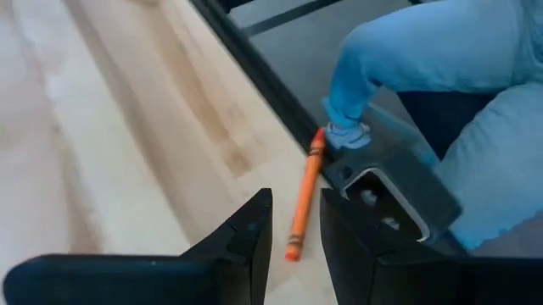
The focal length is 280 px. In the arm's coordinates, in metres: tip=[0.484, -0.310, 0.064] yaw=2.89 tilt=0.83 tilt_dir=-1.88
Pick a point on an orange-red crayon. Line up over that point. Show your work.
Orange-red crayon: pixel (294, 245)
Where the gripper would land: (283, 236)
Error right in the picture: about 0.007 m
Error up in the picture: about -0.006 m
Picture right, in the arm's axes = (cos(yaw), sin(yaw)) = (cos(2.89), sin(2.89)) = (-0.969, 0.249)
Picture up, in the arm's axes = (-sin(yaw), cos(yaw)) = (-0.249, -0.969)
Move = error right * picture right + error up * picture up = 0.007 * (-0.969, 0.249) + (-0.006) * (-0.249, -0.969) = (-0.005, 0.008) m
Target = tip + move = (0.484, -0.310) + (-0.005, 0.008) = (0.479, -0.302) m
Length of the move = sqrt((-0.005)^2 + 0.008^2) = 0.009 m
Lined up before moving (within 0.02 m)? 0.009 < 0.02, so yes
